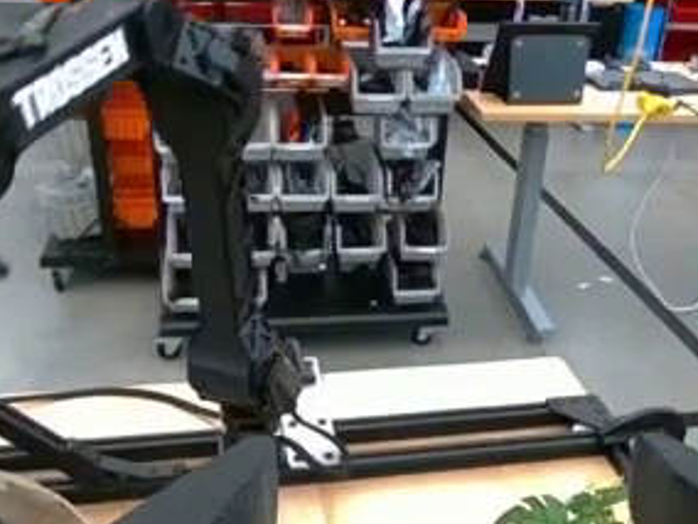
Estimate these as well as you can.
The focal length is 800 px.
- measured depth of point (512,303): 2.86 metres
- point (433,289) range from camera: 2.57 metres
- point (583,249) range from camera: 3.33 metres
